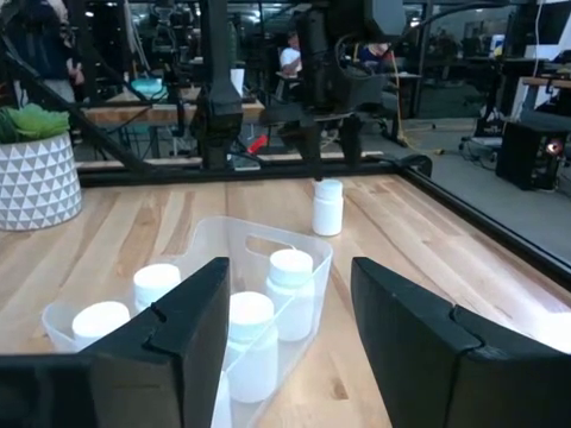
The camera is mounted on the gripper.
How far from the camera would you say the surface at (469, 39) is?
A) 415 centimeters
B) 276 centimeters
A) 415 centimeters
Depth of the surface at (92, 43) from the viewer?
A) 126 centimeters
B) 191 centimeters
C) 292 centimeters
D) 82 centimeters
B) 191 centimeters
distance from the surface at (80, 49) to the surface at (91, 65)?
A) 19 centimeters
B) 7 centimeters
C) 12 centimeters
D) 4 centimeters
C) 12 centimeters
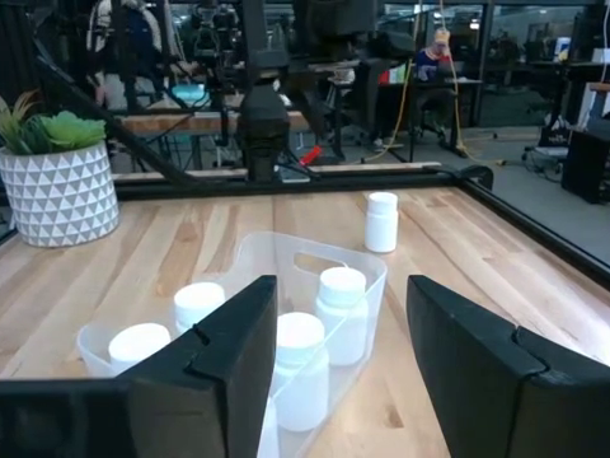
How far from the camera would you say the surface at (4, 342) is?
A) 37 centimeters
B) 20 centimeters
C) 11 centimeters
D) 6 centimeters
A) 37 centimeters
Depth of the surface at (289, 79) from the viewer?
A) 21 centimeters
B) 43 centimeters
B) 43 centimeters
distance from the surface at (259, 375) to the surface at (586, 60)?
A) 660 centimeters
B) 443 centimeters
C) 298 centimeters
B) 443 centimeters
